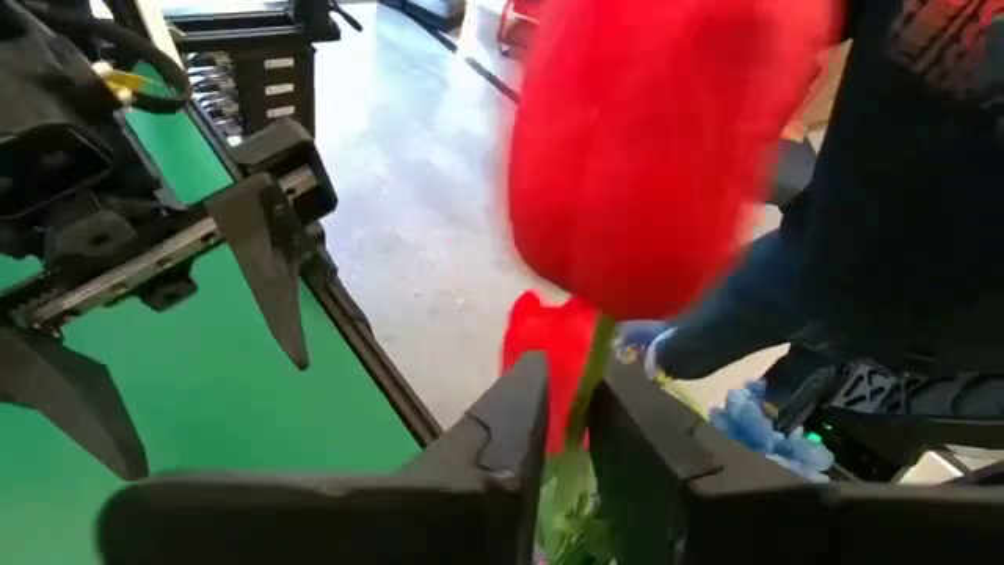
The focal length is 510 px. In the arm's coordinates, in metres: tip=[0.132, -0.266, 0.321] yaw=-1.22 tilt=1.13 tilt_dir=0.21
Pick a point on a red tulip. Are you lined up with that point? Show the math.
Red tulip: pixel (659, 143)
Going straight down, the gripper lands at: (553, 376)
Offset right in the picture ≈ -0.008 m (as if seen from straight overhead; perspective puts the point's pixel right of the landing spot)
Offset up in the picture ≈ -0.005 m (as if seen from straight overhead; perspective puts the point's pixel above the landing spot)
Picture right, in the arm's axes = (cos(yaw), sin(yaw)) = (cos(-1.22), sin(-1.22)) = (0.344, -0.939)
Picture up, in the arm's axes = (-sin(yaw), cos(yaw)) = (0.939, 0.344)
Move = offset right × picture right + offset up × picture up = -0.008 × (0.344, -0.939) + (-0.005) × (0.939, 0.344) = (-0.007, 0.006) m
Target = tip + move = (0.132, -0.266) + (-0.007, 0.006) = (0.125, -0.260) m
Distance to move = √((-0.007)² + 0.006²) = 0.009 m
Lined up (within 0.02 m)? 0.009 < 0.02, so yes
